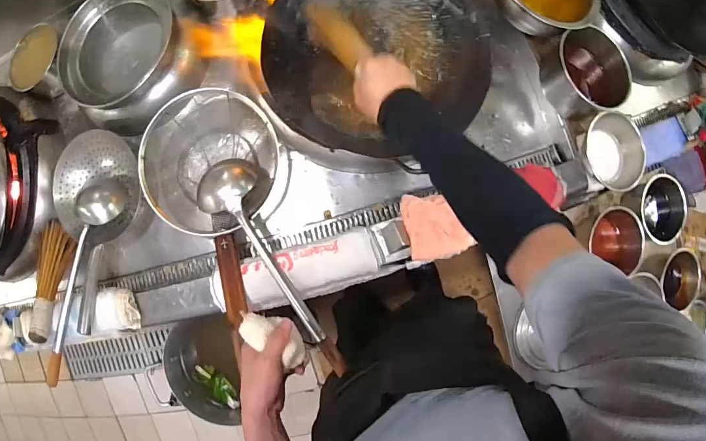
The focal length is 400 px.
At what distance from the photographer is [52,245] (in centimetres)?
74.5

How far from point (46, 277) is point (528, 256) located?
0.937 meters

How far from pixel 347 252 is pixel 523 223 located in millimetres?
356

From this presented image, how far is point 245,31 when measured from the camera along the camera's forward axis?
2.259 ft

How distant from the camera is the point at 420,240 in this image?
0.752 meters

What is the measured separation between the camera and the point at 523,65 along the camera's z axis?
2.734ft

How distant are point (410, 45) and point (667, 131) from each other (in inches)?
27.65

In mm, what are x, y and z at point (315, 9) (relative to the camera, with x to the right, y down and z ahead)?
(-73, -421, 725)

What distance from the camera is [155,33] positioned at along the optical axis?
0.791 meters

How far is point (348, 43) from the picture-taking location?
67.4cm

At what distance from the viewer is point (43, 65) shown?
0.765 metres

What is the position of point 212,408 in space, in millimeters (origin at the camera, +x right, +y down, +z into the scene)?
(-355, 501, 921)

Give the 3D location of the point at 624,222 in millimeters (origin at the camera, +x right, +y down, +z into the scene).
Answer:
(602, 25, 747)

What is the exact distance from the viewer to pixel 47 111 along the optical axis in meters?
0.796

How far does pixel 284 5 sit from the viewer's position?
697 millimetres
